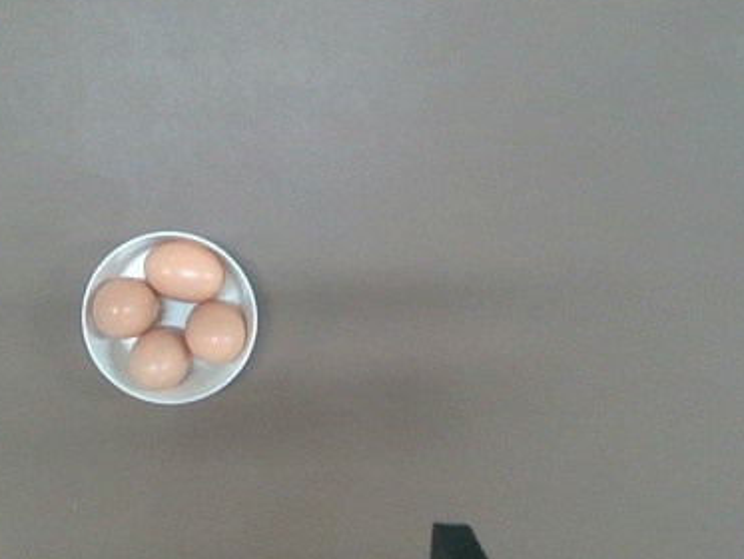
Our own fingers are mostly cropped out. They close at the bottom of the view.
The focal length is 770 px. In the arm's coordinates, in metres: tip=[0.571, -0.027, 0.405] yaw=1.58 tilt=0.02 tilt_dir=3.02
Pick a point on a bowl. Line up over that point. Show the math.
Bowl: at (102, 358)
Spot straight below the gripper: (240, 292)
Error right in the image ~ -0.096 m
Error up in the image ~ -0.043 m
Image right, in the arm's axes = (cos(yaw), sin(yaw)) = (cos(1.58), sin(1.58)) = (-0.009, 1.000)
Image up, in the arm's axes = (-sin(yaw), cos(yaw)) = (-1.000, -0.009)
Move = error right * image right + error up * image up = -0.096 * (-0.009, 1.000) + (-0.043) * (-1.000, -0.009) = (0.044, -0.096) m
New position = tip + move = (0.571, -0.027) + (0.044, -0.096) = (0.615, -0.123) m
Length of the move = sqrt(0.044**2 + (-0.096)**2) = 0.106 m
Lined up before moving (within 0.02 m)? 0.106 >= 0.02, so no
